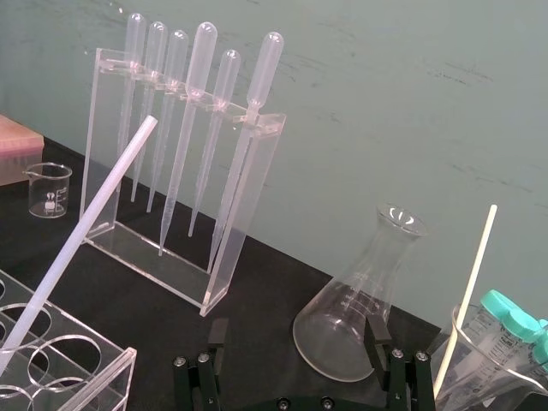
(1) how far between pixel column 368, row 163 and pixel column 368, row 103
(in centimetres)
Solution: Estimated: 10.7 cm.
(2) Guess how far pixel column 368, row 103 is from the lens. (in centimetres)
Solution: That's 58.5 cm.
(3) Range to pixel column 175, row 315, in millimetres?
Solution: About 297 mm.
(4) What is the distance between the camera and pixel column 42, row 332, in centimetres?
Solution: Maybe 24.4 cm.
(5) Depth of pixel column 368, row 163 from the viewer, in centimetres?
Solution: About 61.6 cm from the camera.
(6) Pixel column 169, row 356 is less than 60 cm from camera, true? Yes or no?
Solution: yes
